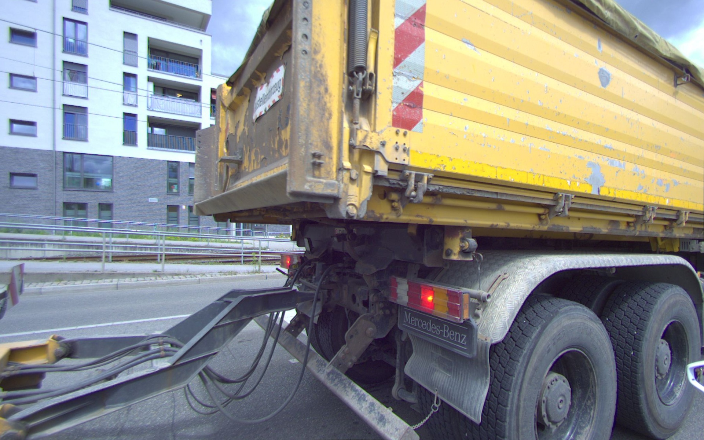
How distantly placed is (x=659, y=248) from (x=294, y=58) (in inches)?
147

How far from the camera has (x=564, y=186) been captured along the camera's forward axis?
187cm

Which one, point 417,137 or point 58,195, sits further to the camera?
point 58,195

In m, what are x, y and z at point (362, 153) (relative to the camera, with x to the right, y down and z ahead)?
(0.03, -0.27, 1.47)

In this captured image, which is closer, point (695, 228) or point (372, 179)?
point (372, 179)

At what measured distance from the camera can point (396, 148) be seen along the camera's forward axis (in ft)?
4.94

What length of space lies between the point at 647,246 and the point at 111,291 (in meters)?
8.97

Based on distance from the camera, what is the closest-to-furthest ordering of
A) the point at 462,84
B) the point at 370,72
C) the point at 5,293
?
1. the point at 370,72
2. the point at 462,84
3. the point at 5,293

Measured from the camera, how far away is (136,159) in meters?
27.3

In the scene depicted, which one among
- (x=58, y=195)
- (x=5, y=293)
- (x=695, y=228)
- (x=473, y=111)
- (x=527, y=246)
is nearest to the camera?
(x=473, y=111)

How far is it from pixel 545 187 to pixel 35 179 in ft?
106

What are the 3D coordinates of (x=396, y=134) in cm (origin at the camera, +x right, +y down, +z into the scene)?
(17, -35, 148)

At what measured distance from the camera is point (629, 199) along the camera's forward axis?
7.43ft

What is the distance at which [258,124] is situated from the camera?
7.62 ft

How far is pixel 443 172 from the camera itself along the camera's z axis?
1559mm

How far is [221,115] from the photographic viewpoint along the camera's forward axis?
10.8 ft

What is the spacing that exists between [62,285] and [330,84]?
8851 mm

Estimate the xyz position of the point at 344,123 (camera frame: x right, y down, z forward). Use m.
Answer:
(-0.03, -0.31, 1.18)

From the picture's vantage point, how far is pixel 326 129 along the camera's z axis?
142cm

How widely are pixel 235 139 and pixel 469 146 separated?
2.11m

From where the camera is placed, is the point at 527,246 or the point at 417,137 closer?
the point at 417,137

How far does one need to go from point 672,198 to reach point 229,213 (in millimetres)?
2882

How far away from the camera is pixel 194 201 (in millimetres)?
3259
